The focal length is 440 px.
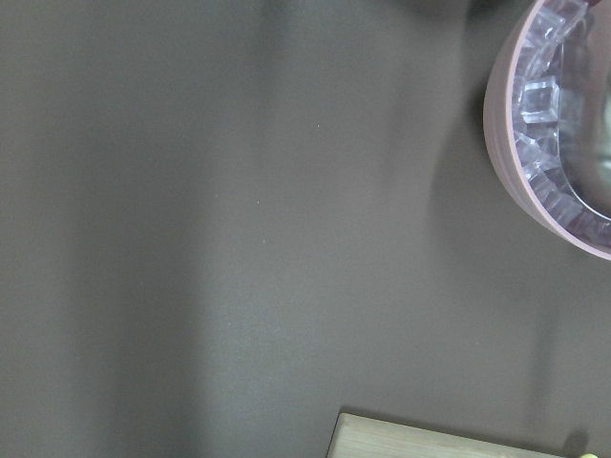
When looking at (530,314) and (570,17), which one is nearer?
(570,17)

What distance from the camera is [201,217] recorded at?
1.114ft

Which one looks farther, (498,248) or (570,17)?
(498,248)

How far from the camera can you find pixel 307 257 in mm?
350

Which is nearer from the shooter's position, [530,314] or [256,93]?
[256,93]

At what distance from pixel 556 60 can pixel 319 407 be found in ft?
1.038

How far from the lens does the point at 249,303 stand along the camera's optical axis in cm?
35.1

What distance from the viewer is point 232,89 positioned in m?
0.331

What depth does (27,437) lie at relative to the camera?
0.347 metres

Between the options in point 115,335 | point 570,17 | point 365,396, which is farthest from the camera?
point 365,396

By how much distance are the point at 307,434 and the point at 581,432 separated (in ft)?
0.803

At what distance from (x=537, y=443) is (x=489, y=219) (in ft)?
0.675

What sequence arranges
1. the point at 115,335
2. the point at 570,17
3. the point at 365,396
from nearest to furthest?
the point at 570,17 → the point at 115,335 → the point at 365,396

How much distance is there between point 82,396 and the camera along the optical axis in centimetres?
34.7

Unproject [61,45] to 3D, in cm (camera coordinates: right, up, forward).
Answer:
(-17.7, 13.1, 31.7)

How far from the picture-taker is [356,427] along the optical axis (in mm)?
365

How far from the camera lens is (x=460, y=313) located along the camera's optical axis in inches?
14.47

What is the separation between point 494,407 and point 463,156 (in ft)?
0.712

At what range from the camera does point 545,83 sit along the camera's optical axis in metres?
0.301

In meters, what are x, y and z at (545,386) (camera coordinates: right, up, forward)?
(0.207, -0.138, 0.382)

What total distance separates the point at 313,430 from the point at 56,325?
0.221 m

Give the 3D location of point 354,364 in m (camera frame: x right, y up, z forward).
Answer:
(0.040, -0.113, 0.364)

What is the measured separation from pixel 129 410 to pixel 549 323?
35.5cm
